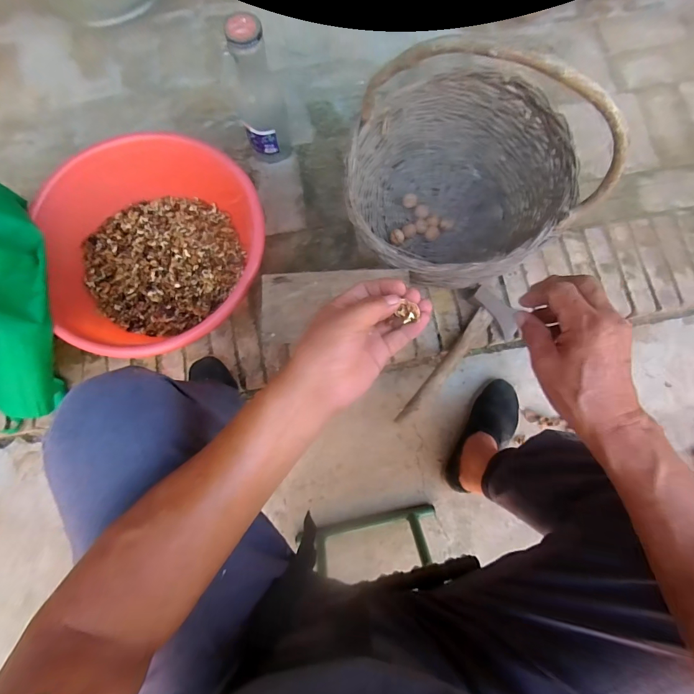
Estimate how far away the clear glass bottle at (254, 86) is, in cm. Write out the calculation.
Opposite edges: (238, 12), (275, 161)
True size ~ 32.5 cm
Size in pixels = sqrt((275 - 238)**2 + (161 - 12)**2) = 154 px
Focal length ~ 350 px
Depth = focal length * true size / size in pixels = 350 * 32.5 / 154 = 73.9 cm
